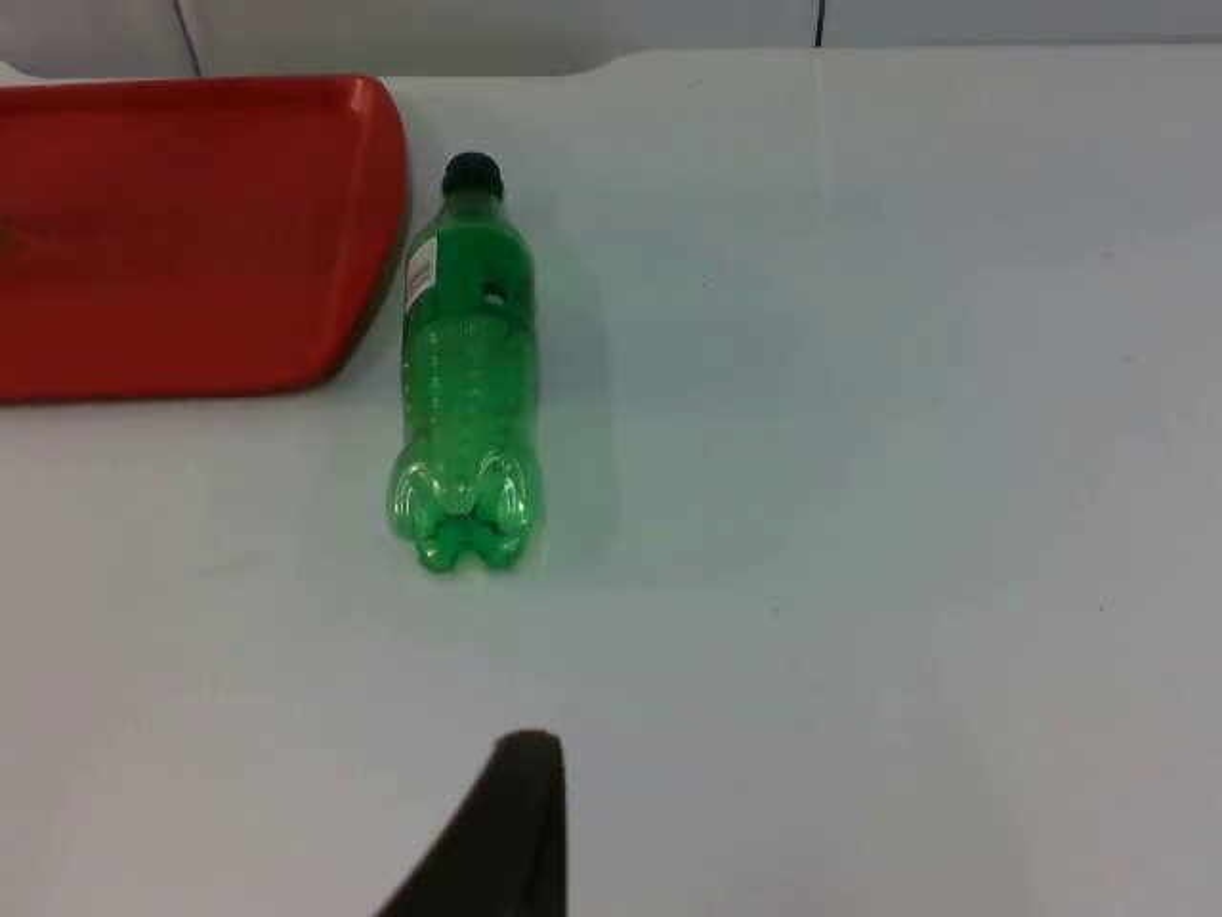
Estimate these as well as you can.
will need to grip the bottle, how wide is it
Reply in plain English.
Answer:
2.3 in
I'd like the distance from the camera to the bottle. Reply in plain English.
Answer:
The depth is 17.7 in.
How far back from the lens is the red tray? Reply in plain English.
Answer:
Its depth is about 24.6 in.
